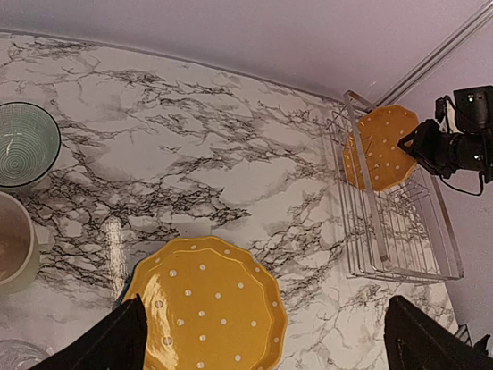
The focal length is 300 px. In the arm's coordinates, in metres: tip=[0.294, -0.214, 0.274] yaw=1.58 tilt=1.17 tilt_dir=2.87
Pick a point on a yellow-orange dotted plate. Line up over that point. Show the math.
Yellow-orange dotted plate: at (215, 311)
Spot straight below the gripper: (132, 336)
Error right in the picture ~ 0.086 m
Error up in the picture ~ 0.041 m
Picture right, in the arm's axes = (cos(yaw), sin(yaw)) = (cos(1.58), sin(1.58)) = (-0.009, 1.000)
Picture up, in the arm's axes = (-sin(yaw), cos(yaw)) = (-1.000, -0.009)
Move = error right * picture right + error up * picture up = 0.086 * (-0.009, 1.000) + 0.041 * (-1.000, -0.009) = (-0.042, 0.086) m
New position = tip + move = (0.294, -0.214) + (-0.042, 0.086) = (0.252, -0.128) m
Length of the move = sqrt((-0.042)**2 + 0.086**2) = 0.096 m
Already lined up (within 0.02 m)? 0.096 >= 0.02, so no
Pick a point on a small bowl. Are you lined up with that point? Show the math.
Small bowl: at (15, 139)
Spot straight below the gripper: (132, 336)
Error right in the picture ~ -0.204 m
Error up in the picture ~ 0.187 m
Picture right, in the arm's axes = (cos(yaw), sin(yaw)) = (cos(1.58), sin(1.58)) = (-0.009, 1.000)
Picture up, in the arm's axes = (-sin(yaw), cos(yaw)) = (-1.000, -0.009)
Move = error right * picture right + error up * picture up = -0.204 * (-0.009, 1.000) + 0.187 * (-1.000, -0.009) = (-0.185, -0.206) m
New position = tip + move = (0.294, -0.214) + (-0.185, -0.206) = (0.109, -0.420) m
Length of the move = sqrt((-0.185)**2 + (-0.206)**2) = 0.277 m
Lined up (within 0.02 m)? 0.277 >= 0.02, so no
